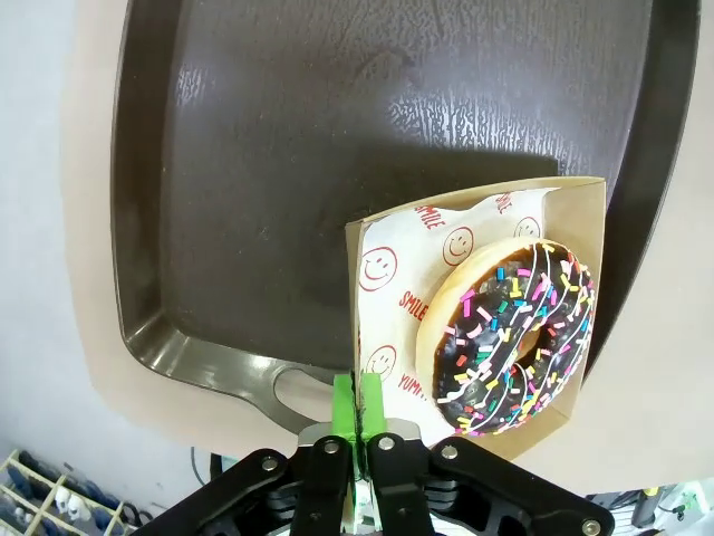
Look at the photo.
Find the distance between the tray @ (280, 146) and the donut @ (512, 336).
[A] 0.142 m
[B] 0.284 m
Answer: A
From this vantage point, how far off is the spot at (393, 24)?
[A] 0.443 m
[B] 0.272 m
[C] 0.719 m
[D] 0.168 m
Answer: D
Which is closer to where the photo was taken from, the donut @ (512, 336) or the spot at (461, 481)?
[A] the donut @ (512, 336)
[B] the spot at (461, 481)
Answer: B
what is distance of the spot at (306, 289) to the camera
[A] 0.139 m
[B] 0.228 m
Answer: B
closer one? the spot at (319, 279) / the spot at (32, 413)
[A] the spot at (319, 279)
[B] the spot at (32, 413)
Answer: A
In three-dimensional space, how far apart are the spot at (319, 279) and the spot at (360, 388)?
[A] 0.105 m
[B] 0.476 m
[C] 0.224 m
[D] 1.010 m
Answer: A
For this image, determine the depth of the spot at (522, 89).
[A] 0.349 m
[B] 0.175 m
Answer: B
